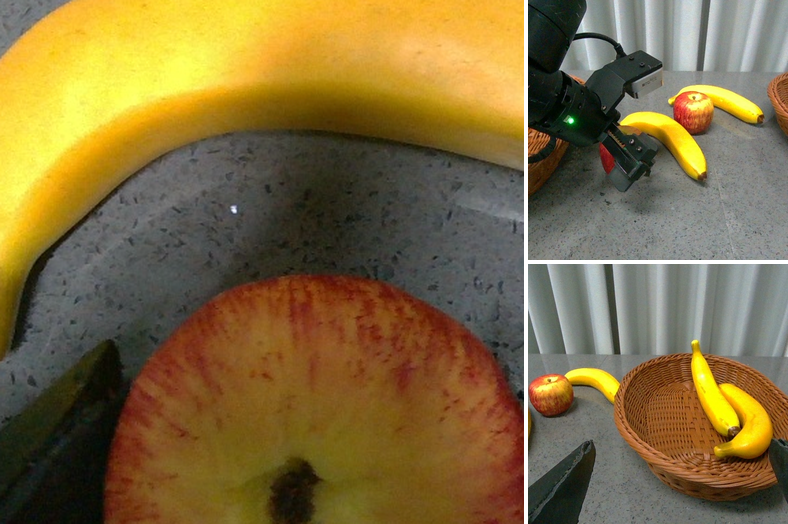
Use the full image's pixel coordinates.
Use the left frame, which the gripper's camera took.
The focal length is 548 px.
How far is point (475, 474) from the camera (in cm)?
6.7
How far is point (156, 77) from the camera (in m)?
0.12
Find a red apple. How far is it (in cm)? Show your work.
Position in the image: (323, 443)
Opposite edges: (122, 414), (523, 414)
Apparent size = 523 - 122 = 401 px
Real size ≈ 5.5 cm
Depth = focal length * real size / apparent size = 548 * 5.5 / 401 = 7.5 cm
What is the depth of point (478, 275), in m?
0.13
